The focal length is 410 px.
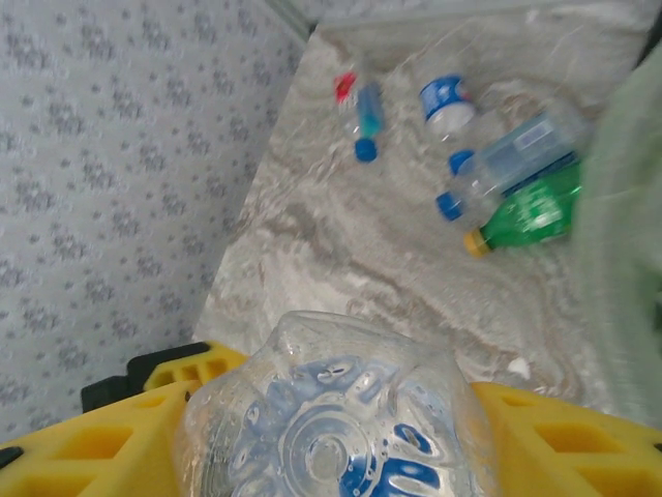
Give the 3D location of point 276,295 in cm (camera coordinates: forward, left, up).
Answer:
(63.3, 8.7, -7.3)

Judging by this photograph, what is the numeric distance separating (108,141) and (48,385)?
396mm

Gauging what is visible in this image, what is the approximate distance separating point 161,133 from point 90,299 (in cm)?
29.3

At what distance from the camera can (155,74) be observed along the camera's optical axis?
0.628 metres

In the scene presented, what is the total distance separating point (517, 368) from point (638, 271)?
29.1 cm

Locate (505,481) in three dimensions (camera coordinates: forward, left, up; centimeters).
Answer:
(7.0, -3.0, -4.1)

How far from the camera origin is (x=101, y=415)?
7.5 centimetres

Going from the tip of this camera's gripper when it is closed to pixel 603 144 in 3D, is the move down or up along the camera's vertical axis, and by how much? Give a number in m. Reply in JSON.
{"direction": "up", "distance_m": 0.075}

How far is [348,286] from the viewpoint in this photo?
21.83 inches

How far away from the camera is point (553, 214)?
0.367m

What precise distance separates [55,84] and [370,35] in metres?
0.469

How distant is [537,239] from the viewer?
1.272 ft

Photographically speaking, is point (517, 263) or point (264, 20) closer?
point (517, 263)

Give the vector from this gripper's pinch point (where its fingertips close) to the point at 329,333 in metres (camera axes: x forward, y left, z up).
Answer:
(0.002, 0.002, 0.015)

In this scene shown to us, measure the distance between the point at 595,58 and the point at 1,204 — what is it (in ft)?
2.449

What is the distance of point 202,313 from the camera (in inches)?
28.94

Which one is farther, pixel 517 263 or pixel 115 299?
pixel 115 299

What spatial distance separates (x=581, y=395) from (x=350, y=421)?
373mm

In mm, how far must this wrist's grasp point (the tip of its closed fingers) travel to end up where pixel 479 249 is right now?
364

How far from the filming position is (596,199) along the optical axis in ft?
0.481

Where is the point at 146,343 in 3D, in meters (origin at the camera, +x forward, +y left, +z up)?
(0.738, 0.342, -0.173)

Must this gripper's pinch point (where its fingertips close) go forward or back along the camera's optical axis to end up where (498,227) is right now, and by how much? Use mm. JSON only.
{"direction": "forward", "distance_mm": 315}

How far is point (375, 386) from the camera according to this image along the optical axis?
0.089 meters

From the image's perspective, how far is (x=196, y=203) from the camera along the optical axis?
73.6 cm

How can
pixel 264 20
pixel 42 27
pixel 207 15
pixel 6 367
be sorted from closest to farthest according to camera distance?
pixel 42 27 → pixel 6 367 → pixel 207 15 → pixel 264 20

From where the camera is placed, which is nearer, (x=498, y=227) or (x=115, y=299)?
(x=498, y=227)

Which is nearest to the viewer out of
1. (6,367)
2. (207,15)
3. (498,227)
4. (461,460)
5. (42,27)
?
(461,460)
